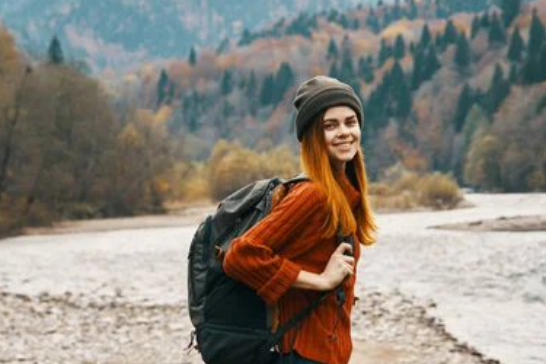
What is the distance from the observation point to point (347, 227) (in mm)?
3275

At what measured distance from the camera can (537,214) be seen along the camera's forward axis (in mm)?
47760

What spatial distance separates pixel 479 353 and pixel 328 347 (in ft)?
32.5

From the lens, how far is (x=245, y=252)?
3.16 meters

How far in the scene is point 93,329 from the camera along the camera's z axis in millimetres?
14401

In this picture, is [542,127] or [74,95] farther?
[542,127]

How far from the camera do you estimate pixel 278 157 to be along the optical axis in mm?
77973

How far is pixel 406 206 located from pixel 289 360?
195 feet

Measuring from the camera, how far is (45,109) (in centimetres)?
4502

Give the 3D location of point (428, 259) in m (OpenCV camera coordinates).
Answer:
(4.79, 2.39, 27.86)

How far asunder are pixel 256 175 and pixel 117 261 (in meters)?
45.3

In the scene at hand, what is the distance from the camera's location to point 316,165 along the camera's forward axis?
10.9 feet

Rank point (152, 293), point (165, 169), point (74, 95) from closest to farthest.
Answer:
point (152, 293) → point (74, 95) → point (165, 169)

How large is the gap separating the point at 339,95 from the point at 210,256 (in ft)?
2.47

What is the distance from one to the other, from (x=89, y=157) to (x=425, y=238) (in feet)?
75.6

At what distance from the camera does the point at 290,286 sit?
3.18m

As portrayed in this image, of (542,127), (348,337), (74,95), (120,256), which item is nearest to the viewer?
(348,337)

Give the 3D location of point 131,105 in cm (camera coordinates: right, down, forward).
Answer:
(-1054, -572, 6829)

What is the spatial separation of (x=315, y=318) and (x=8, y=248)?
106 ft

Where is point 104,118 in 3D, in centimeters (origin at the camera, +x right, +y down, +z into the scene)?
(-976, -368, 5300)

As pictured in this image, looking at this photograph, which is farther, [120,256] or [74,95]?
[74,95]

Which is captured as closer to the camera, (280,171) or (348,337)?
(348,337)

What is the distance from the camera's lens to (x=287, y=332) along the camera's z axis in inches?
128
